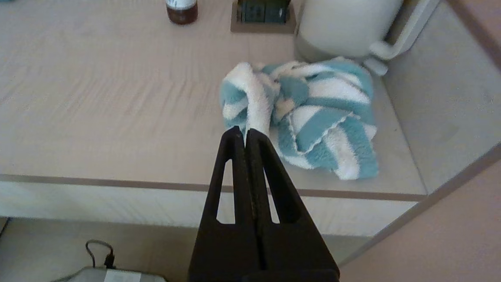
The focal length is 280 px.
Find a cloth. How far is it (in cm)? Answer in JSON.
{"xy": [306, 116], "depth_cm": 35.0}
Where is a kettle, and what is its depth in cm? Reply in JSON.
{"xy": [347, 21], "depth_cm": 40.2}
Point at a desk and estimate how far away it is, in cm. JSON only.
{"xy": [76, 101], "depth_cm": 46.8}
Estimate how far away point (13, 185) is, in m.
0.408
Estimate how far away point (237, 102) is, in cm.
34.0
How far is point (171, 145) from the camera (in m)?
0.416
